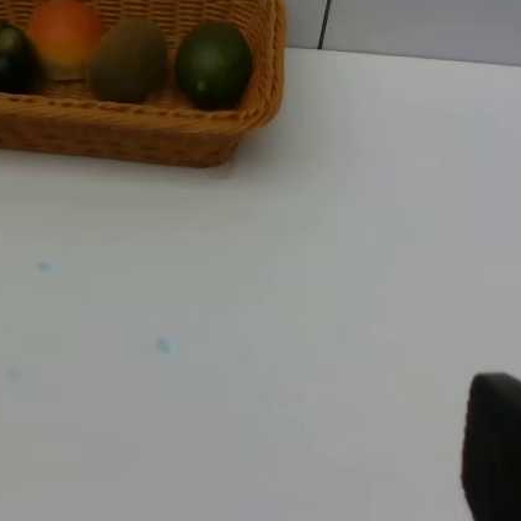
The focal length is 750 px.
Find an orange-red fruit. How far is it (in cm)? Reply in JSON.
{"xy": [65, 32], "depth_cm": 60.4}
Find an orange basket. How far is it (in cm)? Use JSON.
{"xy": [63, 121], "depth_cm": 52.1}
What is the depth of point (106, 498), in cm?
39.7
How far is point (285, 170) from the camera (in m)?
0.577
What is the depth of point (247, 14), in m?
0.655
